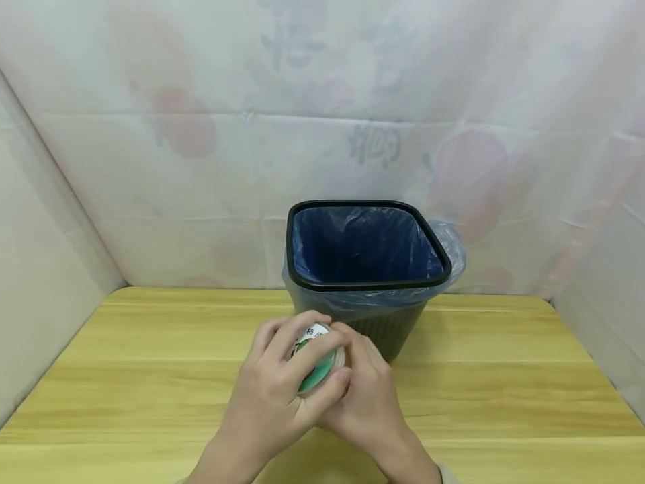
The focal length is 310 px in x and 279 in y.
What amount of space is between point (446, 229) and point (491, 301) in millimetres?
357

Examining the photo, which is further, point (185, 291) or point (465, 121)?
point (185, 291)

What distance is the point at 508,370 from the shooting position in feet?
1.916

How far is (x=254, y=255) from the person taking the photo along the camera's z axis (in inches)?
26.57

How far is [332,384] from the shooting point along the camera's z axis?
28.5 cm

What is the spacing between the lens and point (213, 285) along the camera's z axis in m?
0.745

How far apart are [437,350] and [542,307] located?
0.311 metres

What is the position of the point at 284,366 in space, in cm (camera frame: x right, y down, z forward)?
(-3.3, 12.3, 28.0)

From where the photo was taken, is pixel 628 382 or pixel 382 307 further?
pixel 628 382

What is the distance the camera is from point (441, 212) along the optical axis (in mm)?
587

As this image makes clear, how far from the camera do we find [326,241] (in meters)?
0.584

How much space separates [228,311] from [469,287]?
0.551 m

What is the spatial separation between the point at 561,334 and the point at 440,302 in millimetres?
263

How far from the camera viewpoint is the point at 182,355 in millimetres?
591

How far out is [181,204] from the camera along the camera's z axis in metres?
0.591

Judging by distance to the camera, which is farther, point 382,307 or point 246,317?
point 246,317

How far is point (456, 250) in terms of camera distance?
1.513ft

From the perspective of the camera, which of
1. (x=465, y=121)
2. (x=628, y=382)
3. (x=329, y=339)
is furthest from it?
(x=628, y=382)

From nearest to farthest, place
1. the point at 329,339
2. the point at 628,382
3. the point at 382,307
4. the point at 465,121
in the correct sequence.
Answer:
the point at 329,339 < the point at 382,307 < the point at 465,121 < the point at 628,382

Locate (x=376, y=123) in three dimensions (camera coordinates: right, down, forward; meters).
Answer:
(0.083, -0.201, 0.472)

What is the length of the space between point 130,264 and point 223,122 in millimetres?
419

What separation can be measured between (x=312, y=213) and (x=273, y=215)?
90 mm

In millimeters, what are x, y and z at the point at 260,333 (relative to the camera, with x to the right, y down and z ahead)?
(-63, 104, 328)
